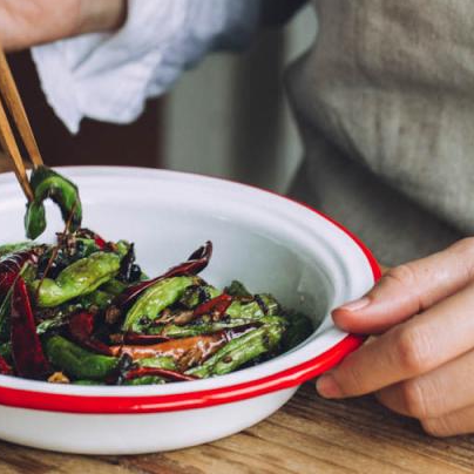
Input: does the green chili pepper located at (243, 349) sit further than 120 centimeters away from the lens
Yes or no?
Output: No
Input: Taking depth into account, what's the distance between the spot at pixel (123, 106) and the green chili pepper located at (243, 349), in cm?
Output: Looks like 44.9 centimeters.
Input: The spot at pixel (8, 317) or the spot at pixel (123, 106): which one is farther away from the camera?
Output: The spot at pixel (123, 106) is further.
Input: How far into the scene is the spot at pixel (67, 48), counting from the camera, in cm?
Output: 109.5 centimeters.
